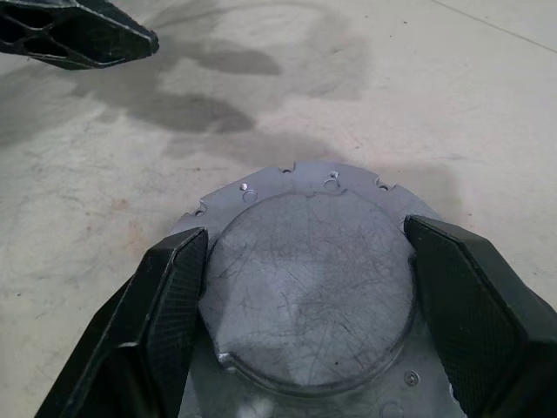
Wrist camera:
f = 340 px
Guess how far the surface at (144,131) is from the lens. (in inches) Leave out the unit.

6.4

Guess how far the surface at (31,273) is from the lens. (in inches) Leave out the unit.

5.0

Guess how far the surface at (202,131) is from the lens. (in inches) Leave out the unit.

6.3

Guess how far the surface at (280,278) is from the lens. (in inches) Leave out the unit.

3.5

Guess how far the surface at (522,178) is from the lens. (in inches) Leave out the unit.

5.3

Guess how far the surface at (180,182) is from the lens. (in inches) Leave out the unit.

5.7

